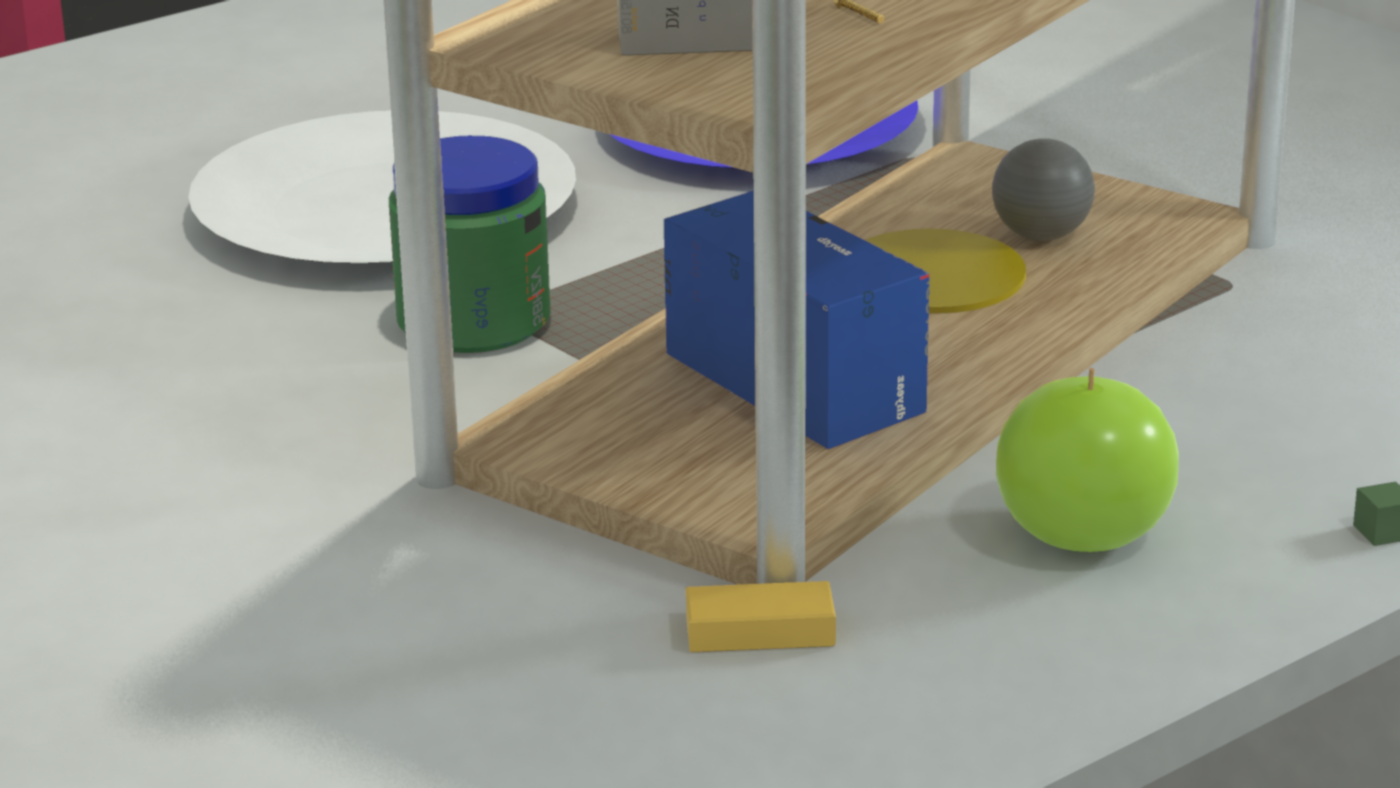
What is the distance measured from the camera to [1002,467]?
136.3 centimetres

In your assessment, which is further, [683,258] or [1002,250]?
[1002,250]

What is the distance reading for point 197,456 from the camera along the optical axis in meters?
1.477

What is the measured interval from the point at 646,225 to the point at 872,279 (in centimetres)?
31.8

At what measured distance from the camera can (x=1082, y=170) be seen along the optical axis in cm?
162.2

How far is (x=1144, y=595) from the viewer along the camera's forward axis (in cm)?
134.4

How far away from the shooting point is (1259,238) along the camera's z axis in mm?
1674

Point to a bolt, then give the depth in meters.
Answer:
(859,10), 1.371 meters

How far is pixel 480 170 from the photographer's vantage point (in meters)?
1.552

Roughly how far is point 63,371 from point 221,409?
0.332 ft

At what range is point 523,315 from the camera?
1.571 meters

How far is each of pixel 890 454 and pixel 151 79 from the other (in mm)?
721

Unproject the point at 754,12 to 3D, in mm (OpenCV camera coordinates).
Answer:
(22, -156, 1212)

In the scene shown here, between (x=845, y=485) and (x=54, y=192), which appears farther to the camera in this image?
(x=54, y=192)

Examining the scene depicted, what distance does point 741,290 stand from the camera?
1456 mm

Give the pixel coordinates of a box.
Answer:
[842,318]

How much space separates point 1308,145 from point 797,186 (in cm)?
66.0

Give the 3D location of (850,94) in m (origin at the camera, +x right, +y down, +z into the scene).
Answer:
(0.065, -0.130, 1.288)

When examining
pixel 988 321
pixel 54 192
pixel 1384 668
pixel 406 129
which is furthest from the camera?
pixel 1384 668
